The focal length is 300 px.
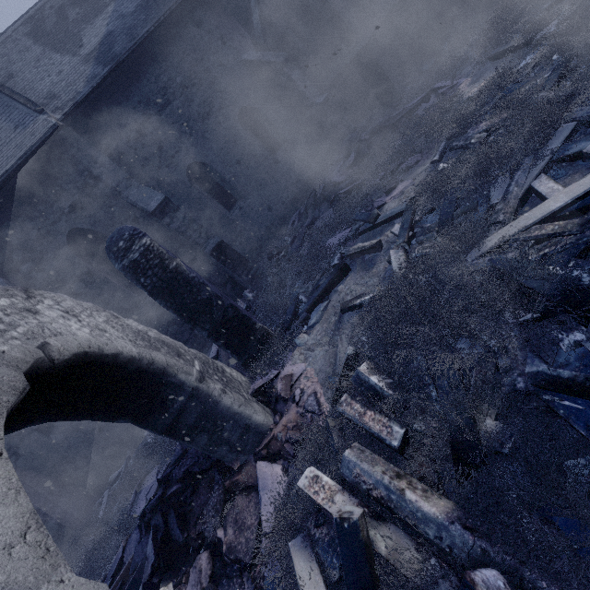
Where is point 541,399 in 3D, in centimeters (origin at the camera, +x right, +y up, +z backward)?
(184, -78, -220)

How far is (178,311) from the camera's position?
230 inches

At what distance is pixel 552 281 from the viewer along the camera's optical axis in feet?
8.12

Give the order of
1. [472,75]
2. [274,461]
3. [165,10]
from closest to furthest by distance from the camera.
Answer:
[274,461], [472,75], [165,10]

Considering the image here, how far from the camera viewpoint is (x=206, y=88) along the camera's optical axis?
1011cm

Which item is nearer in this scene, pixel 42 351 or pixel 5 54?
pixel 42 351

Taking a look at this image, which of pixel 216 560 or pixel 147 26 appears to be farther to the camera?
pixel 147 26

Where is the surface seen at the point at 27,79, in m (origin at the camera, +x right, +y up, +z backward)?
(-8.47, 6.81, -9.33)

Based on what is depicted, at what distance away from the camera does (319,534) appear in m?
2.54

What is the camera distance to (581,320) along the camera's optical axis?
224 cm

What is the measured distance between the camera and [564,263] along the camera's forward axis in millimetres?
2670

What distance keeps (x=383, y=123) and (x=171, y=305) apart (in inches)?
294

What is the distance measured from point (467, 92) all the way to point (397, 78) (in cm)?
437

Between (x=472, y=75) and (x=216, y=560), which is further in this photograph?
(x=472, y=75)

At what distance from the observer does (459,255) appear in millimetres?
3623

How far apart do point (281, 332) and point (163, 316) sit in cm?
539

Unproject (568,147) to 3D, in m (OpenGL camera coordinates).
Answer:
(3.19, 1.72, -3.44)

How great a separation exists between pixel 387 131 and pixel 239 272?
5898 mm

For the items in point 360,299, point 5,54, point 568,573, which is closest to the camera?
point 568,573

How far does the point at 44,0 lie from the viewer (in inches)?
429

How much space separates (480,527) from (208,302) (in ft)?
16.8

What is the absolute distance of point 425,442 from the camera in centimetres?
264

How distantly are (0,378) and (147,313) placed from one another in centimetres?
813
